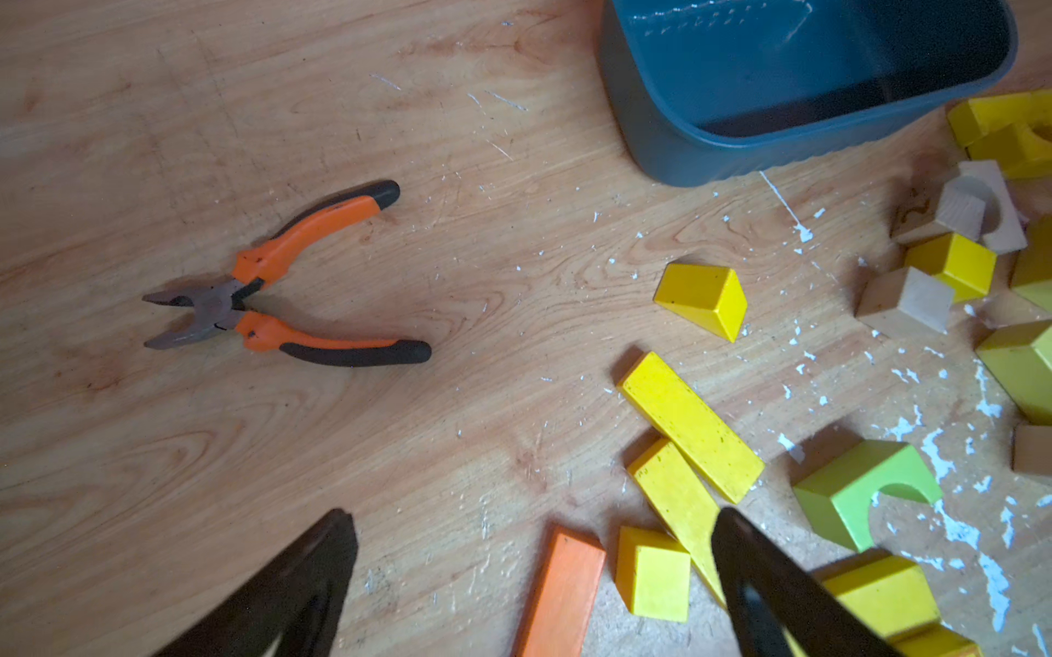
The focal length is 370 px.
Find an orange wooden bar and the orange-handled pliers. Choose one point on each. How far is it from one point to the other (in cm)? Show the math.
Orange wooden bar: pixel (560, 592), depth ≈ 19.7 cm
Orange-handled pliers: pixel (260, 331), depth ≈ 20.6 cm
Gap in the image plane ≈ 21.2 cm
Depth gap = 20.6 − 19.7 = 0.9 cm
Straight-line distance = √(gap in the image plane² + depth gap²) = √(21.2² + 0.9²) = 21.2 cm
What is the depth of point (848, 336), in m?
0.248
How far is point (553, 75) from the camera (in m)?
0.275
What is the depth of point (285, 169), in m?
0.249
